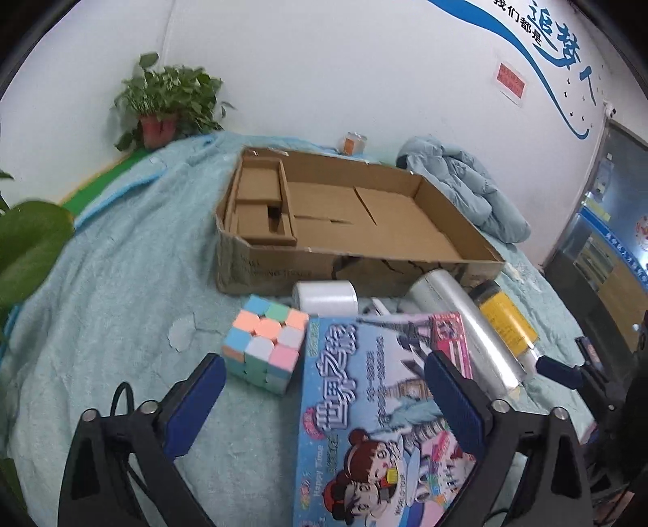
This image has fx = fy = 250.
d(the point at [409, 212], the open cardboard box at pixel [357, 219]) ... 0.165 metres.
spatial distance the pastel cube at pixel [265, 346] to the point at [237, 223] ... 0.162 metres.
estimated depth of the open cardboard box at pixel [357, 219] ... 0.473 metres.
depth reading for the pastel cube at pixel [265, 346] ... 0.184 metres.
